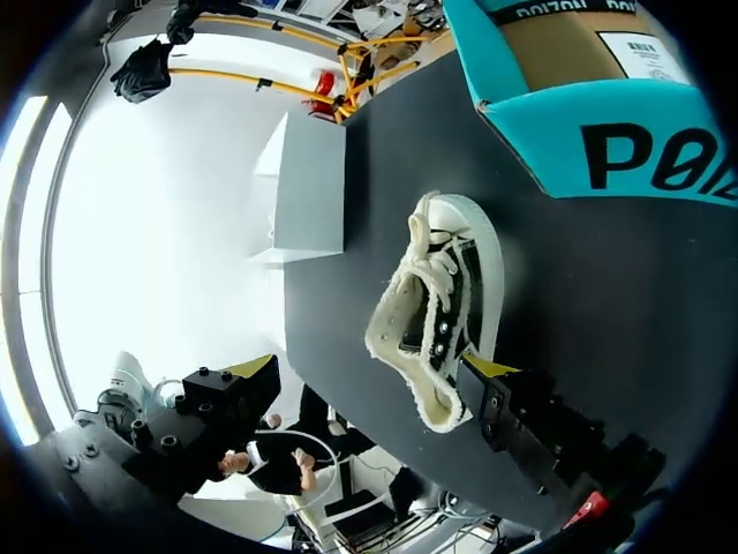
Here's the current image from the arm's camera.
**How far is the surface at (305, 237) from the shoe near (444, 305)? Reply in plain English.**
Taking depth into account, the surface at (305, 237) and the shoe near (444, 305) are 309 mm apart.

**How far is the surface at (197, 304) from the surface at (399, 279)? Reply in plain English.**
Taking depth into account, the surface at (197, 304) and the surface at (399, 279) are 1523 mm apart.

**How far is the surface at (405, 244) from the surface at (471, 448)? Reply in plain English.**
Taking depth into account, the surface at (405, 244) and the surface at (471, 448) are 298 mm apart.

